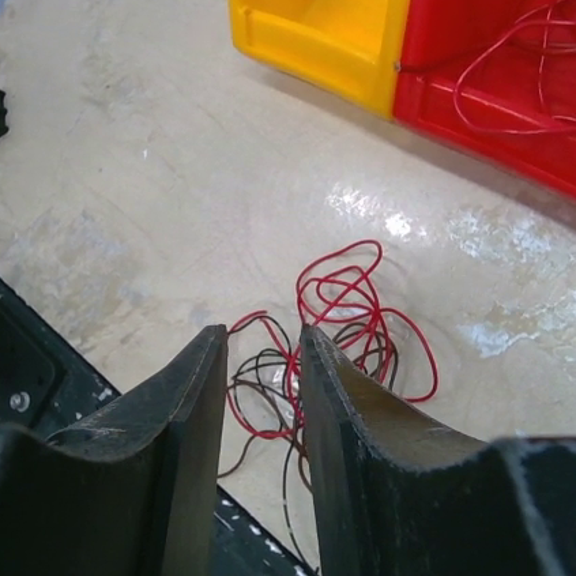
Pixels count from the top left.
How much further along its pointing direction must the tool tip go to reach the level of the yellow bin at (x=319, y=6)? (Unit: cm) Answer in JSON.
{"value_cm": 26.1}

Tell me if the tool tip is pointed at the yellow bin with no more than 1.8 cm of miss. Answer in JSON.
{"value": false}

